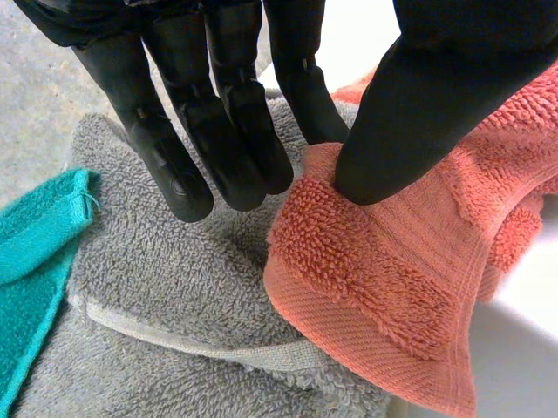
(1) Need depth of the spot at x=373, y=49 from the camera. Round it.
Solution: 15 inches
(2) I'd like the distance from the camera to the grey towel at pixel x=166, y=271. Round it.
Solution: 6 inches
(3) From the camera, how far is the spot at x=4, y=150? Round it.
Solution: 21 inches
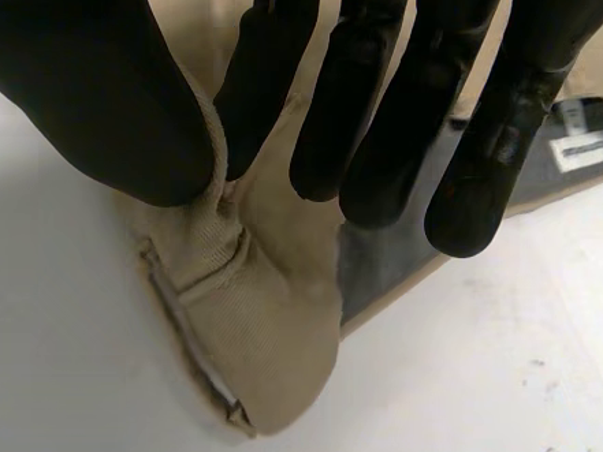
(4) Need depth of the spot at x=69, y=428 from the camera. Round it.
Solution: 5 inches
(5) I'd like the distance from the camera to the spot at x=267, y=48. Round it.
Solution: 5 inches
(6) From the camera, how far is the spot at x=375, y=59? Round it.
Solution: 5 inches
